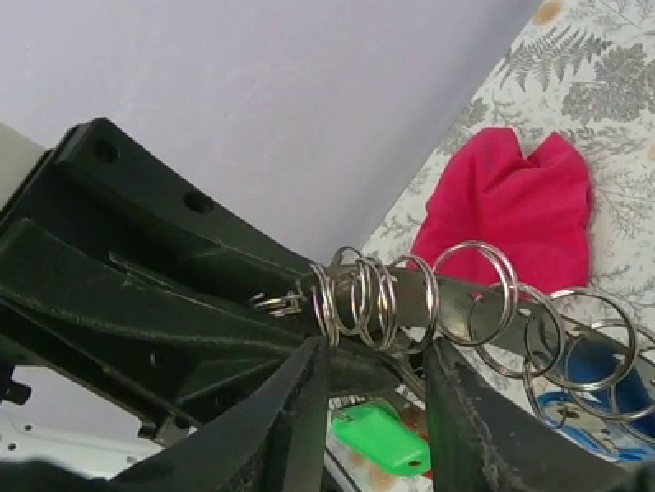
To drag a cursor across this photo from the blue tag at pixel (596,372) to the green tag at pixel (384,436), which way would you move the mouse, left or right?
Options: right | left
left
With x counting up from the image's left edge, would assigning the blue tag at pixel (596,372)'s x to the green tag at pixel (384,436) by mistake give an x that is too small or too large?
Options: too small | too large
too large
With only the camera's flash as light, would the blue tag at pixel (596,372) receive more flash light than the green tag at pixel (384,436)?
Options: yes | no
yes
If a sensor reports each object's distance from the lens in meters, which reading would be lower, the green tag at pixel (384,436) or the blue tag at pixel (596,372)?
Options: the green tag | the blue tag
the blue tag
